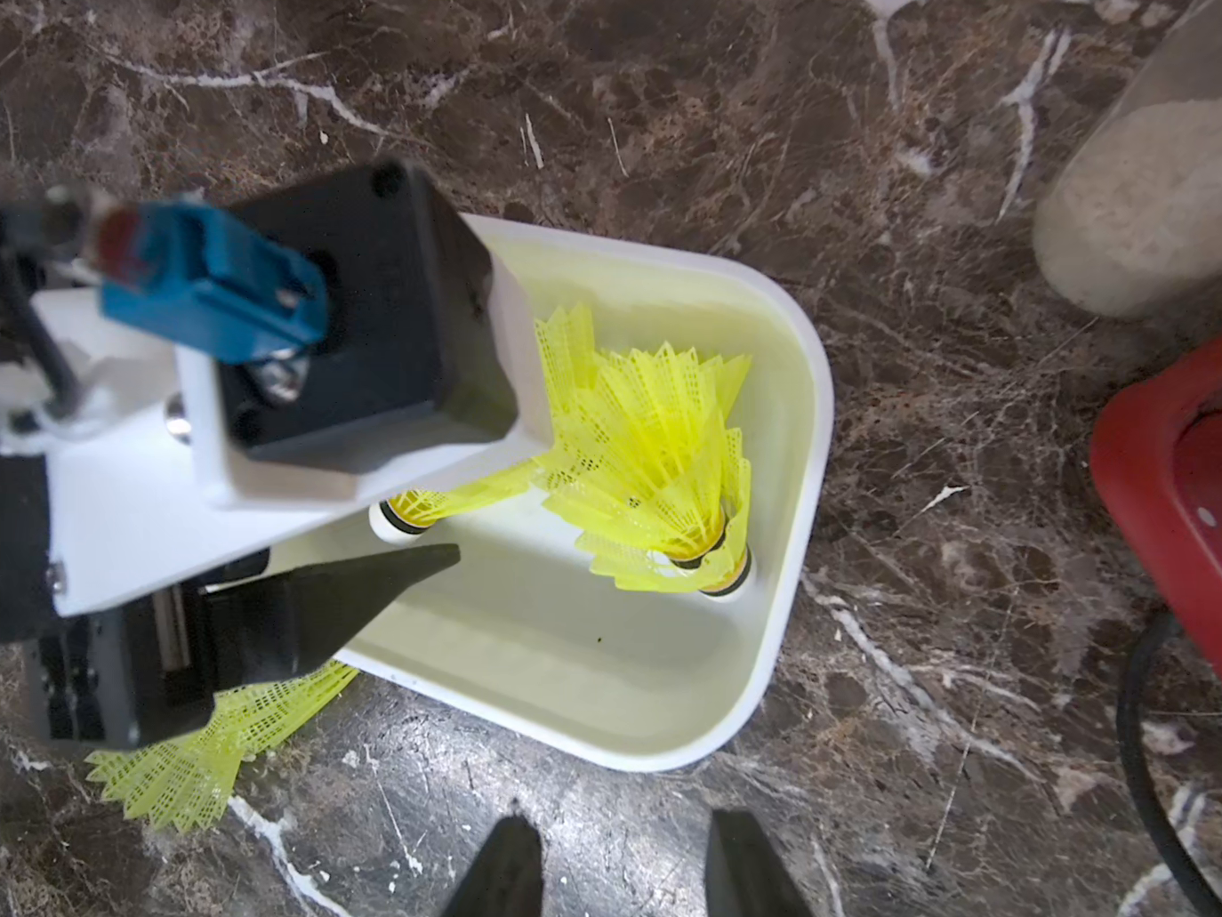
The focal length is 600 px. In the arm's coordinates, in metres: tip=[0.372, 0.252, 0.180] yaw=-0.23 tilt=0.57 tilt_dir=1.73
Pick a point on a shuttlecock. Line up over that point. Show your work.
Shuttlecock: pixel (641, 470)
Where the gripper would land: (716, 658)
Gap right in the image ≈ -0.021 m
Gap up in the image ≈ 0.068 m
Image right, in the arm's axes = (cos(yaw), sin(yaw)) = (cos(-0.23), sin(-0.23)) = (0.974, -0.228)
Image up, in the arm's axes = (-sin(yaw), cos(yaw)) = (0.228, 0.974)
Move = gap right · image right + gap up · image up = -0.021 · (0.974, -0.228) + 0.068 · (0.228, 0.974) = (-0.005, 0.071) m
Target = tip + move = (0.372, 0.252) + (-0.005, 0.071) = (0.367, 0.323) m
Distance to move = √((-0.005)² + 0.071²) = 0.071 m
Already lined up (within 0.02 m)? 0.071 ≥ 0.02, so no
